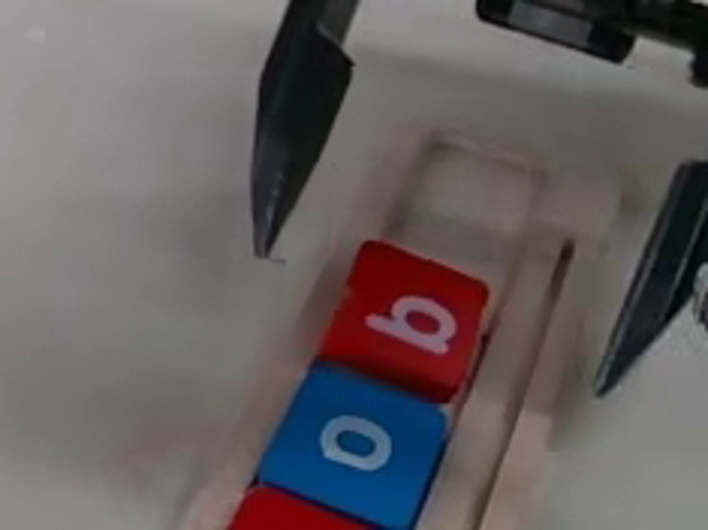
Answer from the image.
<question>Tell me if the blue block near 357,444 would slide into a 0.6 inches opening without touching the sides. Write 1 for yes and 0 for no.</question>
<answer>0</answer>
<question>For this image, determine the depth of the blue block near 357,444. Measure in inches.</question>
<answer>9.3 inches</answer>
